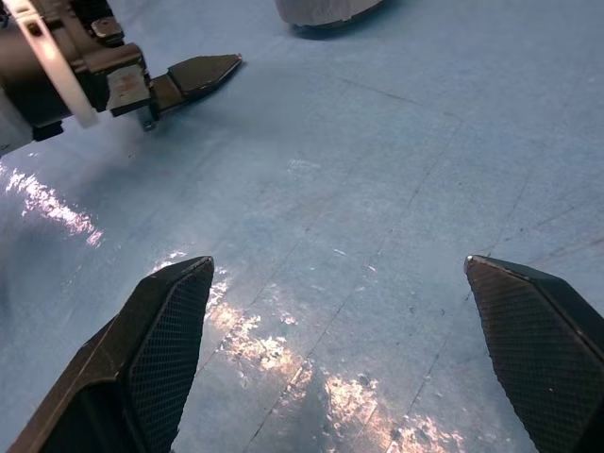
The point at 493,324 vs the point at 295,73, which is nearer the lens?

The point at 493,324

Which is further into the scene, the point at 373,163 or the point at 364,236?

The point at 373,163

the depth at the point at 266,118 in centimeters? Round it.

24 cm

At what distance from the camera does the point at 75,233 appear in centimeters? Round it.

23 cm

Need depth of the point at 291,309 from the camera. [centimeters] Round it.

15 cm

